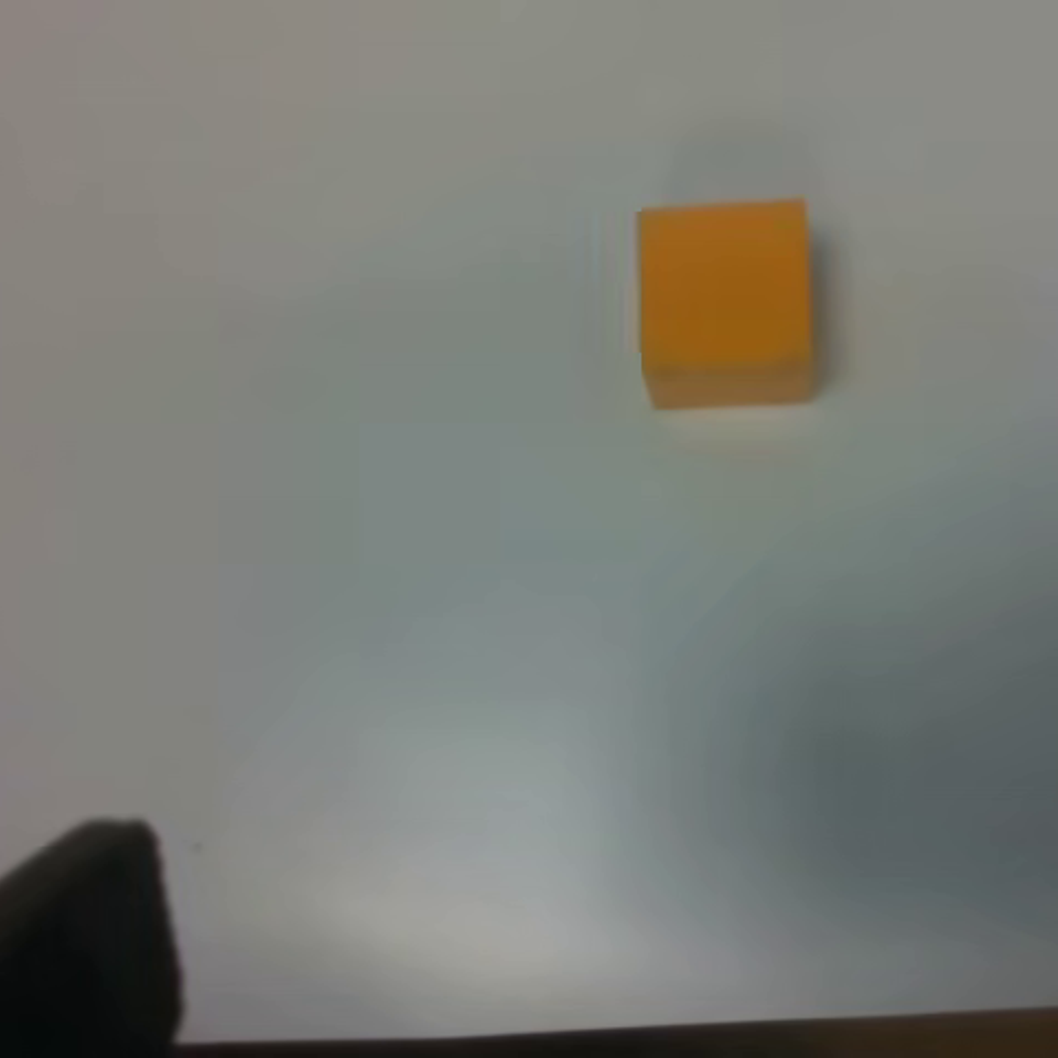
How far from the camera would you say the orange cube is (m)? about 0.307 m
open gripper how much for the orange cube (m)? about 0.041 m
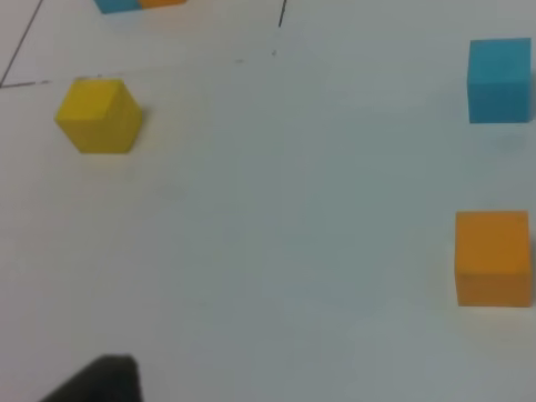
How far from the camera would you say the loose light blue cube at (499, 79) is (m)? about 0.434 m
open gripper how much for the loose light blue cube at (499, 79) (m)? about 0.040 m
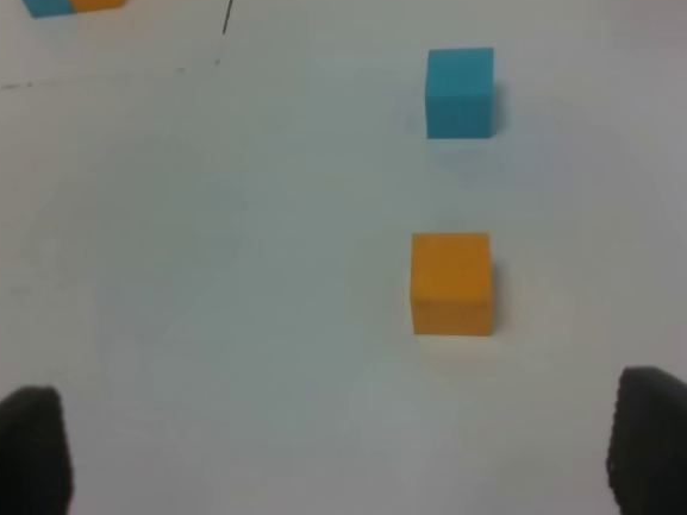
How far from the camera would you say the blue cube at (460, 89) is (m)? about 0.435 m
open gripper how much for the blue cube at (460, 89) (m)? about 0.040 m
